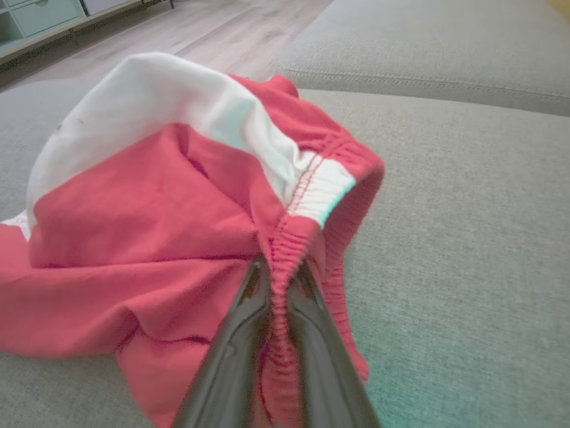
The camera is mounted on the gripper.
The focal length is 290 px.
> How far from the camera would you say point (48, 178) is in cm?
11.5cm
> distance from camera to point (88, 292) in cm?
11.2cm
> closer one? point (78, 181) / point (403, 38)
Point (78, 181)
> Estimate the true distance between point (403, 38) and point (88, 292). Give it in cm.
57.7cm
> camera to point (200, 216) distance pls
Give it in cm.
10.3cm
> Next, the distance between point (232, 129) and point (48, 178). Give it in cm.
7.9cm
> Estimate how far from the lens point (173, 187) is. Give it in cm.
11.0cm
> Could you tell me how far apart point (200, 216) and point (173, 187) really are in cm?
1.8cm
